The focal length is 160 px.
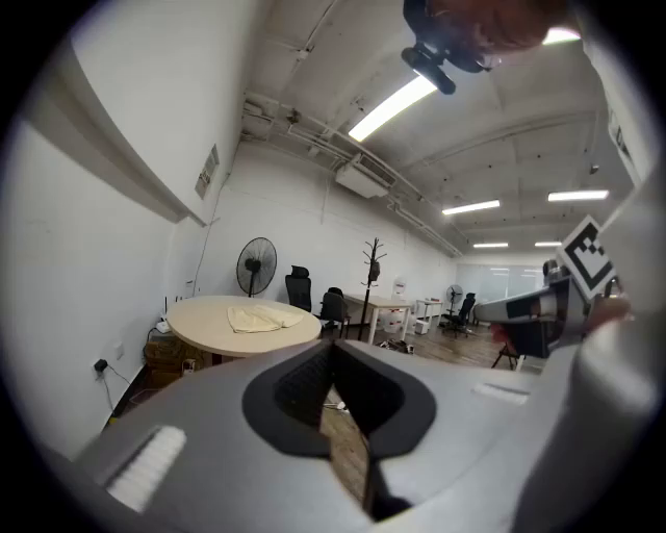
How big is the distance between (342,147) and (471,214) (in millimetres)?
4745

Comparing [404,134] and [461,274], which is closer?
[404,134]

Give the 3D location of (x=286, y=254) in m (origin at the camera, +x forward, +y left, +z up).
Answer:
(2.547, 0.848, 0.144)

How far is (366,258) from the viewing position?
350.9cm

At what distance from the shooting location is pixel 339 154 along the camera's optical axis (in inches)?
94.60

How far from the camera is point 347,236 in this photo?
321.4cm

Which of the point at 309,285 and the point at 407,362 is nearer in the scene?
the point at 407,362

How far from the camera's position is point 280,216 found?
2.479 meters

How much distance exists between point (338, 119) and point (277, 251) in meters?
2.212

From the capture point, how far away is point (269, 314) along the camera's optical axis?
0.991 metres

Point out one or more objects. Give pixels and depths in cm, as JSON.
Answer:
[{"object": "round counter", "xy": [198, 318], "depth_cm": 63.3}, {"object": "pants", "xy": [259, 318], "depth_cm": 86.9}]

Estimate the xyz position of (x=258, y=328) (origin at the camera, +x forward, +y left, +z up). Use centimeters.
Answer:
(73.3, 41.1, -34.1)

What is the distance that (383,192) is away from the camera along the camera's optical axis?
2.924 metres

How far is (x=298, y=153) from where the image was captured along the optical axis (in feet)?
8.153

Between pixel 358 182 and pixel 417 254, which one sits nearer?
pixel 358 182

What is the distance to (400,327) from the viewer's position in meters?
3.430

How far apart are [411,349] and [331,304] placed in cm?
156.4

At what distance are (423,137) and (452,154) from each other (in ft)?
2.121
